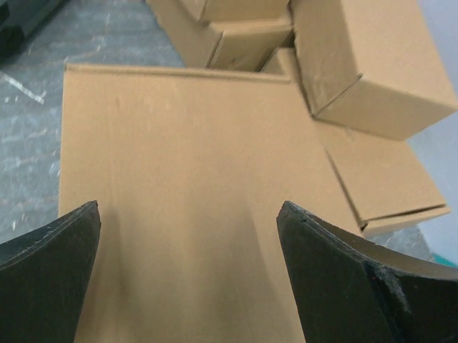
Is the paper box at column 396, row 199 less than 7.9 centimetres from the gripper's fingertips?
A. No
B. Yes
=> A
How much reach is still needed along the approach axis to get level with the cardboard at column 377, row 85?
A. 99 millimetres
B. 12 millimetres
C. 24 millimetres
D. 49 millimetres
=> A
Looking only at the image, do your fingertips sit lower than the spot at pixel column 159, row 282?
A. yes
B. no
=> B
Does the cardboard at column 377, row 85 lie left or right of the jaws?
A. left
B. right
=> B
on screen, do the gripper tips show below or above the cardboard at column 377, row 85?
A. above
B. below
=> B
